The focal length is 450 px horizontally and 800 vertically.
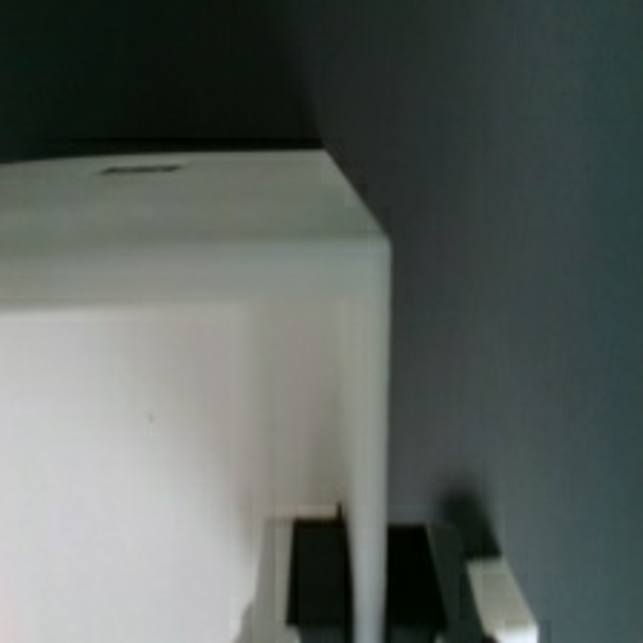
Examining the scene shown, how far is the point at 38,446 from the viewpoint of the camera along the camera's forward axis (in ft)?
0.443

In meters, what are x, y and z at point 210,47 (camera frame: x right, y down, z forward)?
(-0.042, -0.055, 0.166)

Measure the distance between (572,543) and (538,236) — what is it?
82mm

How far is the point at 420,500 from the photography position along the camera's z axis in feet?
0.647

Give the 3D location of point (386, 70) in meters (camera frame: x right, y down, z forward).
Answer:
(0.023, -0.052, 0.171)

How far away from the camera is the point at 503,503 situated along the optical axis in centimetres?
20.0

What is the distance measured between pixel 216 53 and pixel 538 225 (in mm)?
131

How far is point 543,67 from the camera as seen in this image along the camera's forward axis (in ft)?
0.575

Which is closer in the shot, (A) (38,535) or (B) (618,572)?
(A) (38,535)

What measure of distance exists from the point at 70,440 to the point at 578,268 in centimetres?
19.0

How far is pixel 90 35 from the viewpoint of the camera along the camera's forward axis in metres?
0.163

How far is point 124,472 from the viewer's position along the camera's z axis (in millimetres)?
137

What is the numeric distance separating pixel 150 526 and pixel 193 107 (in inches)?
3.35

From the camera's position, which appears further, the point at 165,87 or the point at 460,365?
the point at 460,365

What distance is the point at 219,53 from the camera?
0.546 feet

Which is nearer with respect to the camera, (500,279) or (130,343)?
(130,343)

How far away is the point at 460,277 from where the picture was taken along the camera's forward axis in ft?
0.604
